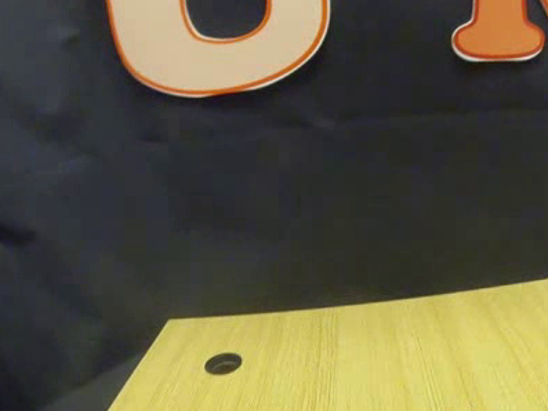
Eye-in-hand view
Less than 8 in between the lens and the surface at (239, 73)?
No.
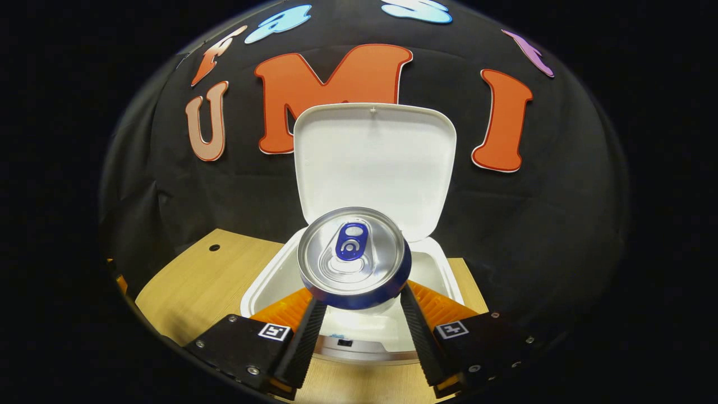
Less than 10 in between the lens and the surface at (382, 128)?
Yes.
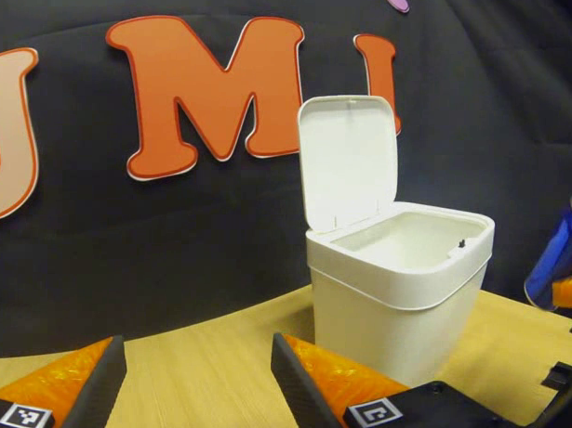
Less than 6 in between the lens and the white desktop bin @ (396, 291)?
No.
